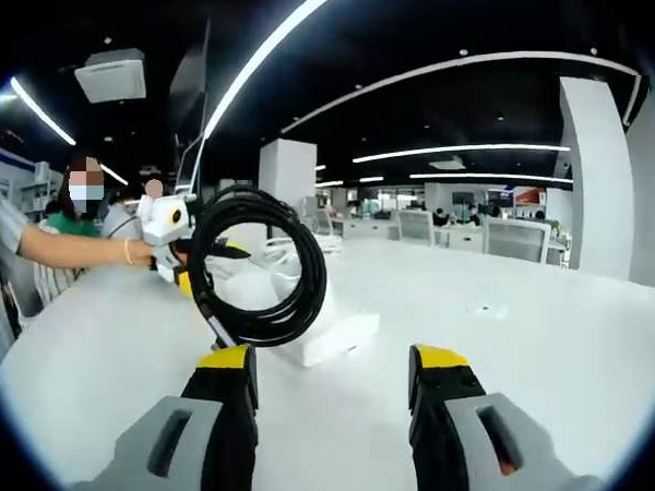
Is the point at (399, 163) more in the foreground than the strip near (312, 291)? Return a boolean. false
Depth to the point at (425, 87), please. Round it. 2.4 m
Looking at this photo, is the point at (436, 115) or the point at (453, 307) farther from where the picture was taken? the point at (436, 115)
